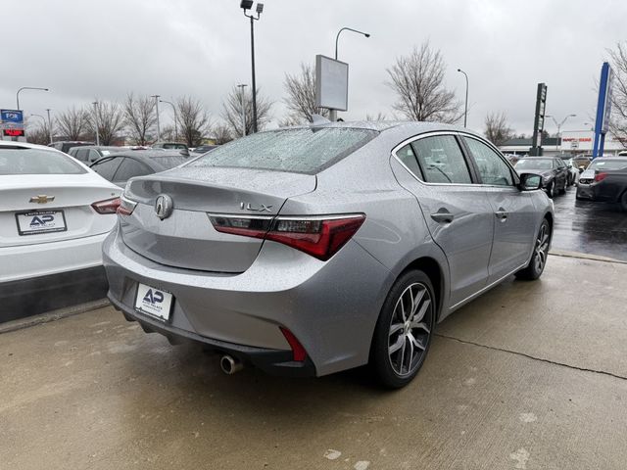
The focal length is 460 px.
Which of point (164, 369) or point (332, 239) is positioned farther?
point (164, 369)

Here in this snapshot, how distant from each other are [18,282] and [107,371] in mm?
1128

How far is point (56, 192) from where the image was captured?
11.9 feet

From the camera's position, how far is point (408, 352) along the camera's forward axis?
2789 millimetres

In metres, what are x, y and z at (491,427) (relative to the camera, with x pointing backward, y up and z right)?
(-2.44, -1.01, 0.94)

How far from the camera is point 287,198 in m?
2.13

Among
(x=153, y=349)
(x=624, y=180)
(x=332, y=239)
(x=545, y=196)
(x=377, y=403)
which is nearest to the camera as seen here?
(x=332, y=239)

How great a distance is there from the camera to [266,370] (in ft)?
7.23

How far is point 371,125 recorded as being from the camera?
303 centimetres

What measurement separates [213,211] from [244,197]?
7.4 inches

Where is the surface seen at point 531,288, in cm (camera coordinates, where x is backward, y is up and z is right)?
(-481, -56, 227)

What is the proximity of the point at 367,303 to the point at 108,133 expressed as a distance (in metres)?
55.1

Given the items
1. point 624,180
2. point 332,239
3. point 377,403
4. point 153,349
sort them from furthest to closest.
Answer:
point 624,180 > point 153,349 > point 377,403 > point 332,239

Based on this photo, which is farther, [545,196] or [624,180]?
[624,180]

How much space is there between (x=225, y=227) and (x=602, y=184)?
1268 cm

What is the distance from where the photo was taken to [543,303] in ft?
14.3

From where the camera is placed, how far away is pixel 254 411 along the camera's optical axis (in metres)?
2.61

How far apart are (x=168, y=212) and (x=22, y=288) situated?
1.95m

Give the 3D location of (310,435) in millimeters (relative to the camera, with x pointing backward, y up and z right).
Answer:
(-2396, -1039, -18)

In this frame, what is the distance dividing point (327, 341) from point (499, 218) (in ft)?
7.00

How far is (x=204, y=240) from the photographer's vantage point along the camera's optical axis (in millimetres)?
2252

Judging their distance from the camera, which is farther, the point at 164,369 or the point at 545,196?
the point at 545,196

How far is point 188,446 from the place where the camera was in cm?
230
